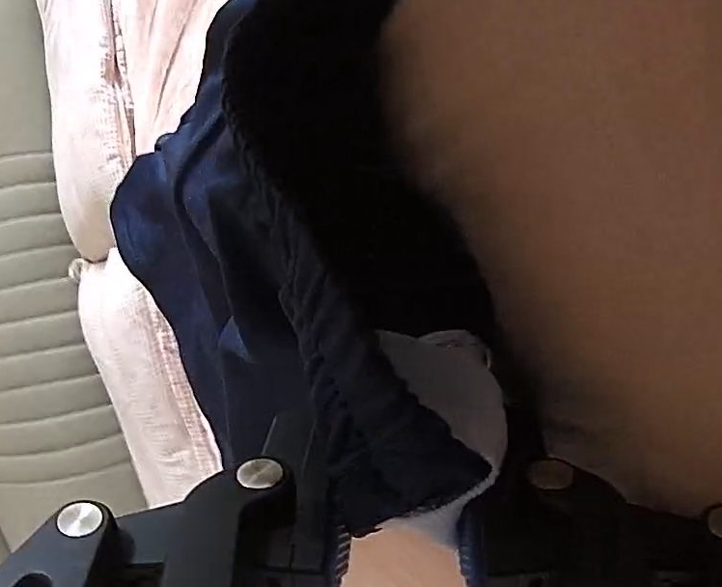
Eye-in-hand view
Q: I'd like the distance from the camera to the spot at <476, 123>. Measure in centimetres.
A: 8.9 centimeters.
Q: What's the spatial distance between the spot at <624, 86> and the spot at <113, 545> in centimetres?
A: 8.9 centimeters.
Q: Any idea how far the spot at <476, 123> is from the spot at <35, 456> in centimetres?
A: 99.9 centimeters.
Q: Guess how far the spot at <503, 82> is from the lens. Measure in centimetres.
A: 8.0 centimeters.
